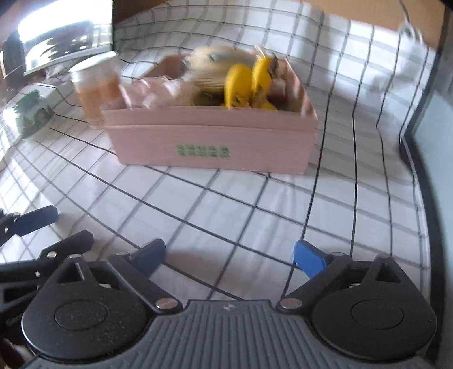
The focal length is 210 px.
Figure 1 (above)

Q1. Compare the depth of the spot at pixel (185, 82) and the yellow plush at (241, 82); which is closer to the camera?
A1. the yellow plush at (241, 82)

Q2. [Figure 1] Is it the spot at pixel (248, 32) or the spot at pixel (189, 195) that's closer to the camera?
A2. the spot at pixel (189, 195)

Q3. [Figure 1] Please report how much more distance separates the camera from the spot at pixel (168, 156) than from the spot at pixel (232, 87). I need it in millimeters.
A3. about 46 mm

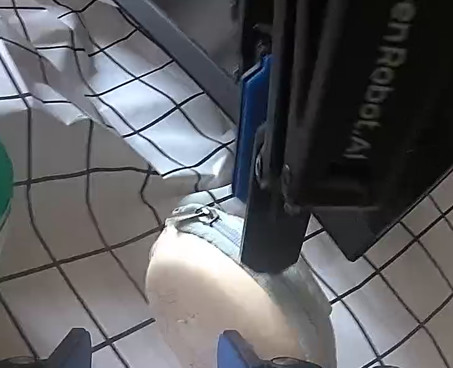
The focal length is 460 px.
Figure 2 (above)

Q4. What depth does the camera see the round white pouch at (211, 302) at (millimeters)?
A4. about 156 mm

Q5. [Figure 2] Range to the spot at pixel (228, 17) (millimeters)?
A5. about 265 mm

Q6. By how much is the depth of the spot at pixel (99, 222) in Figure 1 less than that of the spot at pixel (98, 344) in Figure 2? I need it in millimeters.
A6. 30 mm

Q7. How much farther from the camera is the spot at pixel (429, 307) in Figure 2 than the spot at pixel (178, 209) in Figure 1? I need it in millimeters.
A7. 113 mm

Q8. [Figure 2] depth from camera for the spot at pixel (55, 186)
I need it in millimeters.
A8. about 233 mm

